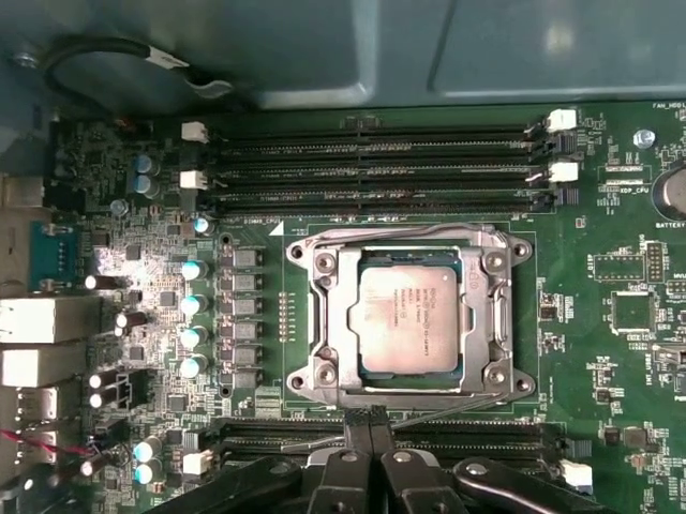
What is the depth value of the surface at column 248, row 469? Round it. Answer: 0.11 m from the camera.
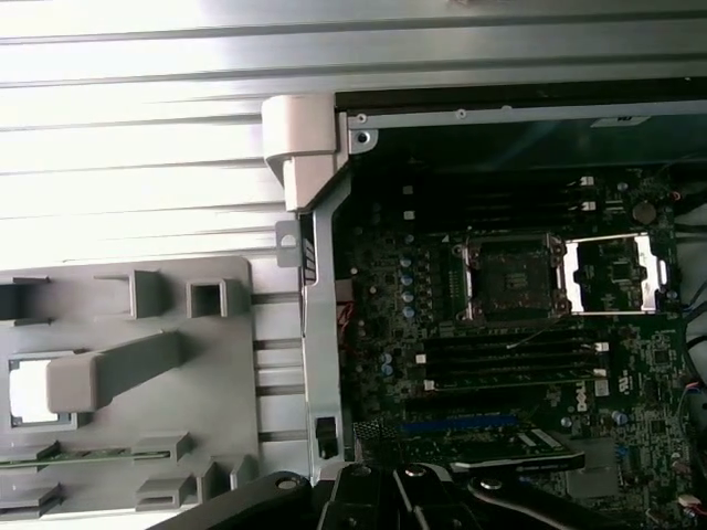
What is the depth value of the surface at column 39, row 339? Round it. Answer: 0.37 m from the camera.
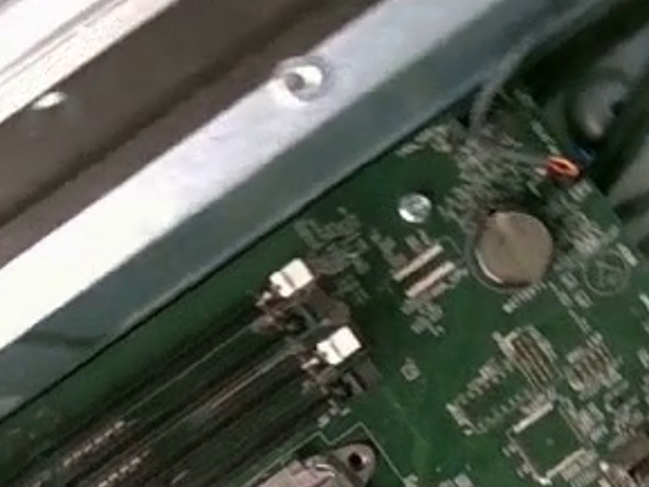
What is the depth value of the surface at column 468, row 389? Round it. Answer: 0.24 m from the camera.
